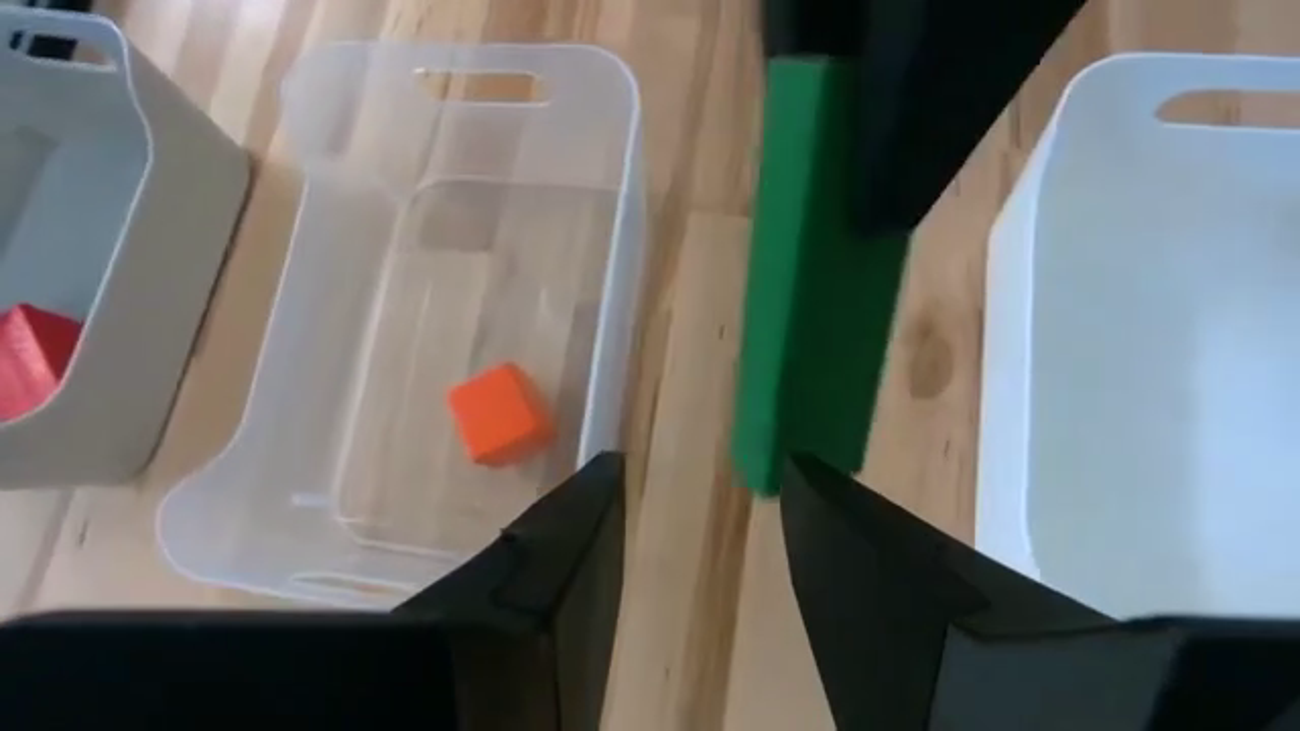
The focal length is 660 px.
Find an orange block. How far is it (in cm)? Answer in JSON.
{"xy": [498, 407], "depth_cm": 25.3}
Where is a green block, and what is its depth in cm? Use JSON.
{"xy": [823, 273], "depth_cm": 9.8}
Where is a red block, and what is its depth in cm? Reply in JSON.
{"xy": [37, 334], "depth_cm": 29.3}
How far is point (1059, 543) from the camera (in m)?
0.244
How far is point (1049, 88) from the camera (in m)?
0.290
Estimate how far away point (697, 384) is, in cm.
27.9
